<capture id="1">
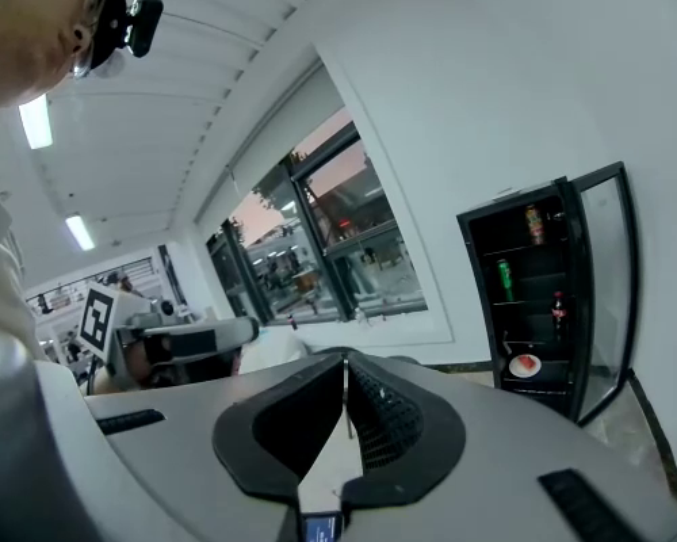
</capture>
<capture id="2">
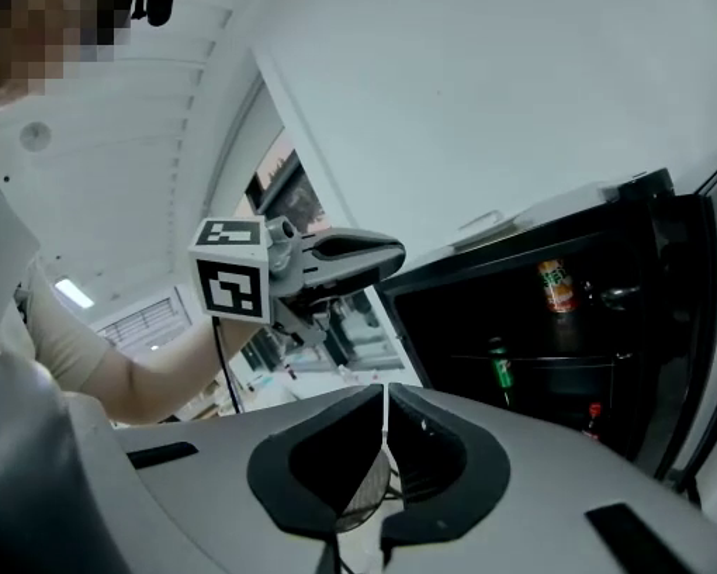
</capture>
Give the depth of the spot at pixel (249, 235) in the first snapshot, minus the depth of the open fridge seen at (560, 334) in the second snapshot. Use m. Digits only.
2.23

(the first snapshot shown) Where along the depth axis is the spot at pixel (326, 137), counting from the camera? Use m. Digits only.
1.44

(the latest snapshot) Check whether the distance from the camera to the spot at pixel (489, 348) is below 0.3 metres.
Nope.

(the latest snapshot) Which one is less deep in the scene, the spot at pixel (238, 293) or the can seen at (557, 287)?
spot at pixel (238, 293)

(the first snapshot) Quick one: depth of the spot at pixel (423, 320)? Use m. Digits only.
1.35

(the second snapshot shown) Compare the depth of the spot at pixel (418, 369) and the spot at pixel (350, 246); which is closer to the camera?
spot at pixel (350, 246)

